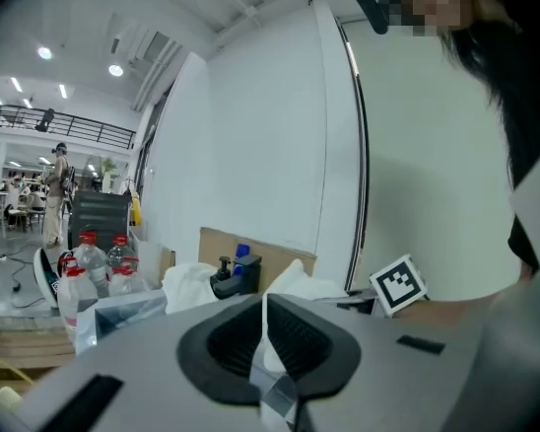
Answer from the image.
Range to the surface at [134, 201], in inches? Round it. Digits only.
62

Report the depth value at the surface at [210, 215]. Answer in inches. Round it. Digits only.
28

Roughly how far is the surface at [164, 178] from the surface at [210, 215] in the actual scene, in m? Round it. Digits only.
0.92

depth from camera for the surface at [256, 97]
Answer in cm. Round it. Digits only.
60

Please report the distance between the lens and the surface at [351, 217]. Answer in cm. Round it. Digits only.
35

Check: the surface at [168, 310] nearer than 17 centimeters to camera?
no

